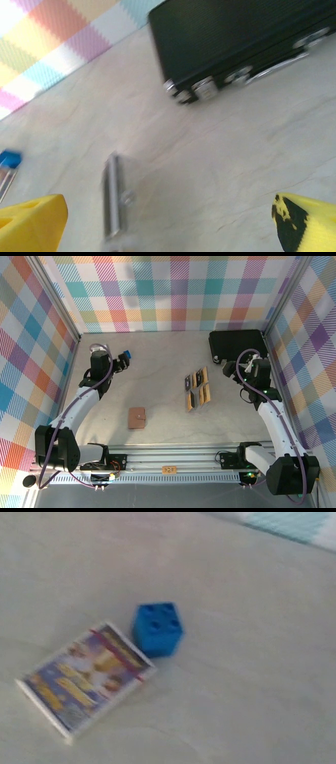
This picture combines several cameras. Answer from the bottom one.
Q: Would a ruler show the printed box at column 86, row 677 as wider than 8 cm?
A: no
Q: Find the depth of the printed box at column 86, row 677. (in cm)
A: 30.0 cm
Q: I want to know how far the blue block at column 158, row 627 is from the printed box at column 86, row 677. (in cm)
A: 6.7 cm
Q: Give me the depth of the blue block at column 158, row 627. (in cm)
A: 31.6 cm
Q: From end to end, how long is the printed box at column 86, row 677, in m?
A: 0.087 m
